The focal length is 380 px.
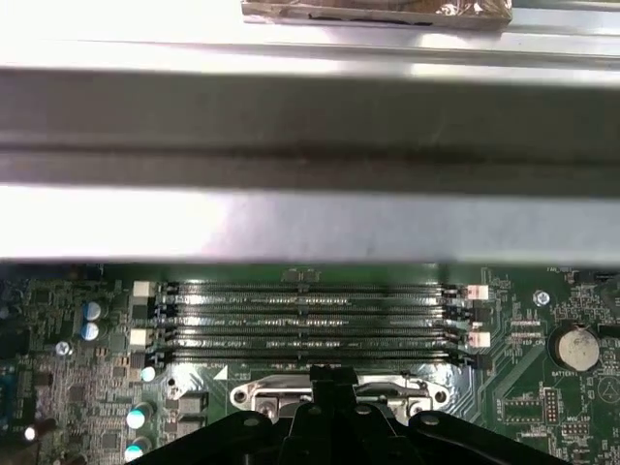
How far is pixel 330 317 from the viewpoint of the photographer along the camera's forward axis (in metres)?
0.184

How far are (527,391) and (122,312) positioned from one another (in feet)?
0.658

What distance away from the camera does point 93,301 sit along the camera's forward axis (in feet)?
0.599

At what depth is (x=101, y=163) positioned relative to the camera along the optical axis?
0.038 metres

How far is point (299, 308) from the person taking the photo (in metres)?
0.185

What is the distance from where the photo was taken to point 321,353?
0.599ft

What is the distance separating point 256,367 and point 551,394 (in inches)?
5.72

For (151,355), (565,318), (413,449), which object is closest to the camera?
(413,449)

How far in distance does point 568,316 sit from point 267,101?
0.690 ft

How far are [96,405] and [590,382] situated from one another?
0.239 metres

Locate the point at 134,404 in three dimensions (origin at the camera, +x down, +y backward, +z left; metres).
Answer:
(0.078, -0.178, 0.082)

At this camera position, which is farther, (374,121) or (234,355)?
(234,355)

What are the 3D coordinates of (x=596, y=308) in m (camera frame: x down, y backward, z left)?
(0.036, -0.192, -0.145)

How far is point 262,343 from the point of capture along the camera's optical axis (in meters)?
0.182

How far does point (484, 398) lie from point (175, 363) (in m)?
0.150

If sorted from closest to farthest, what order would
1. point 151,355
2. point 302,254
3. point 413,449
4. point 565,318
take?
1. point 302,254
2. point 413,449
3. point 151,355
4. point 565,318

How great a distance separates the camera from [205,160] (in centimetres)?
3.8

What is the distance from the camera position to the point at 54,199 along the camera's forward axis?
1.46 inches

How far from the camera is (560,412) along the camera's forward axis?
0.185 metres

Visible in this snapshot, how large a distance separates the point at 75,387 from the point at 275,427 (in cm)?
12.3

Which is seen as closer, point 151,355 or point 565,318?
point 151,355

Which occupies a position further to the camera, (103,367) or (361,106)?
(103,367)

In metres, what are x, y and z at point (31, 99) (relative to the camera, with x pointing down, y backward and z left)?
(-0.013, -0.037, 0.027)
